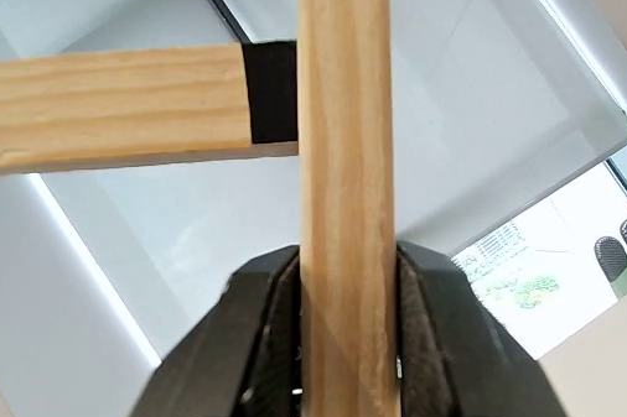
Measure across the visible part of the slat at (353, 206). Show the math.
Real span ≈ 2.1 cm
Endpoints: (302, 207), (391, 206)
Span in pixels = √((391 - 302)² + (207 - 206)²) = 89 px
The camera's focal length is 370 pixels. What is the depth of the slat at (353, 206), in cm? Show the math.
Depth = focal length · real span / span in pixels = 370 · 2.1 / 89 = 8.7 cm
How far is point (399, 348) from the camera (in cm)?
8.7
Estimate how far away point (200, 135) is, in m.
0.106
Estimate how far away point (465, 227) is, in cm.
157.6
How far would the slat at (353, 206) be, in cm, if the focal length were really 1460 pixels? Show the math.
Depth = focal length · real span / span in pixels = 1460 · 2.1 / 89 = 34.4 cm
